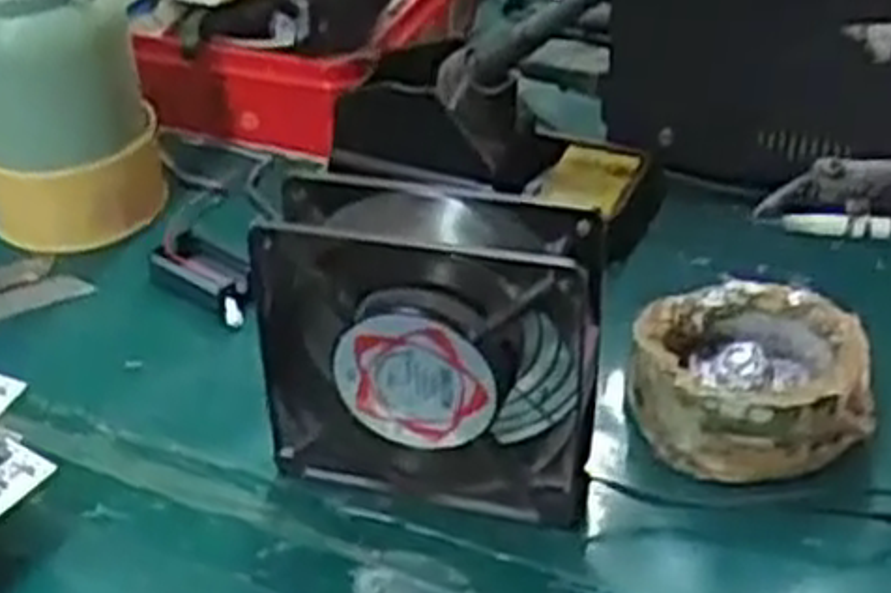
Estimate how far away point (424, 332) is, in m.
0.473
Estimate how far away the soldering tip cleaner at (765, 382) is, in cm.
52.5
